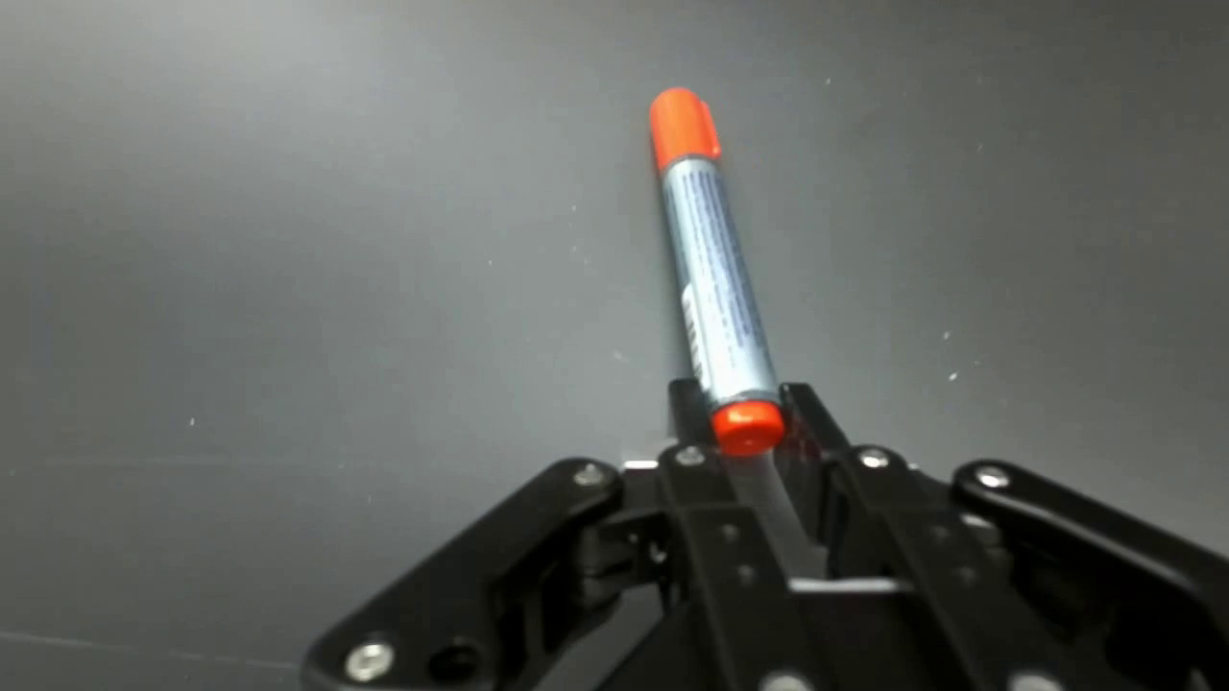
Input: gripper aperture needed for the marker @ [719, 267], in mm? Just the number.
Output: 19
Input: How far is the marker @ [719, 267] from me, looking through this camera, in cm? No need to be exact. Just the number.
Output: 19
